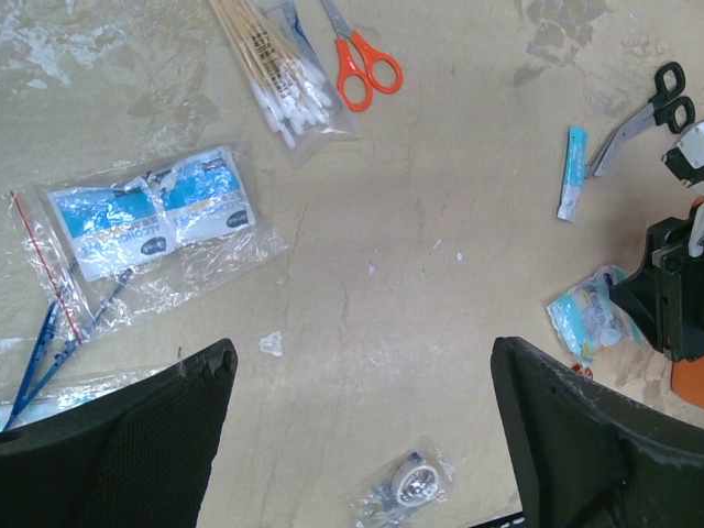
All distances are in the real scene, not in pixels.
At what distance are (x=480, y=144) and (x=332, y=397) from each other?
0.217m

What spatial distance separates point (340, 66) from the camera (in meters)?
0.316

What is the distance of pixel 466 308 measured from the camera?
0.363 metres

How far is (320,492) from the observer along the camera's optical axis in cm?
34.3

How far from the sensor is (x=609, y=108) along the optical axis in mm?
385

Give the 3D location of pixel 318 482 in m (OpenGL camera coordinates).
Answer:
(-0.023, -0.157, -0.342)

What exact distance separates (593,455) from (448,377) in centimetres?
29.0

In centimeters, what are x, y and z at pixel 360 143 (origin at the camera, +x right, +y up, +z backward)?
(0.6, 8.2, -32.5)

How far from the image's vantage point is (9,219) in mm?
272

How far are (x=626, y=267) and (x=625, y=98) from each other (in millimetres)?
150

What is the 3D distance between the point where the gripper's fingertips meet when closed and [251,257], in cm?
17.3

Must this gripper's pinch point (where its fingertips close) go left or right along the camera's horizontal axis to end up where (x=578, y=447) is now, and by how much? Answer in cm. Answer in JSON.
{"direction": "right", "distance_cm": 3.8}

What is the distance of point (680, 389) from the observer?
0.431 m

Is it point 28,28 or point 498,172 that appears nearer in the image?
point 28,28

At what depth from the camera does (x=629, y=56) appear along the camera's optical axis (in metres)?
0.386

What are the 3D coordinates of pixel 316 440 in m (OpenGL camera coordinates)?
(-0.025, -0.126, -0.338)

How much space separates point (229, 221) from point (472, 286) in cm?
18.6

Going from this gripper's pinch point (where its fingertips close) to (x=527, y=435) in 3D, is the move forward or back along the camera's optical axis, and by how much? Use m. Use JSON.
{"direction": "back", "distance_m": 0.027}

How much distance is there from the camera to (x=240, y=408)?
1.050ft

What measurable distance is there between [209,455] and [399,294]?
0.230 metres

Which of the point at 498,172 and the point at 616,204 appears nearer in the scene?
the point at 498,172

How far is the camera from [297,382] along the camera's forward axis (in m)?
0.330

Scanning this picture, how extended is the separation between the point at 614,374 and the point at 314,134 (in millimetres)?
346

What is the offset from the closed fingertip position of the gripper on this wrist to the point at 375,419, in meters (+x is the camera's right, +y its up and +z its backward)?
(0.011, -0.089, -0.202)

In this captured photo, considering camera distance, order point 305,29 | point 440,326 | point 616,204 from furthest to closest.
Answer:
point 616,204, point 440,326, point 305,29

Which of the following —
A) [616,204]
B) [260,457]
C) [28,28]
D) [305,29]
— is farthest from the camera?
[616,204]
